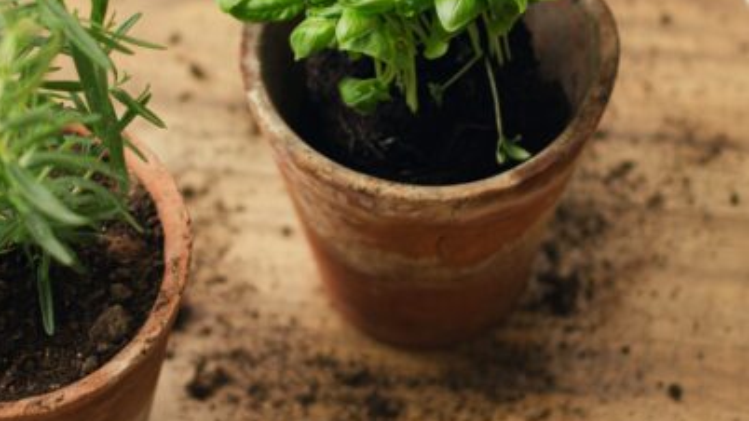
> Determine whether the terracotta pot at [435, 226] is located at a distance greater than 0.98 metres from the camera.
No.
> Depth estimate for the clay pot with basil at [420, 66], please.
~76.8 centimetres.
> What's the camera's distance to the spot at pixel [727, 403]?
~81.1 centimetres.
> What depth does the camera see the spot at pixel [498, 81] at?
~77.2 centimetres.
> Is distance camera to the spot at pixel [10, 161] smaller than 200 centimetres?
Yes.
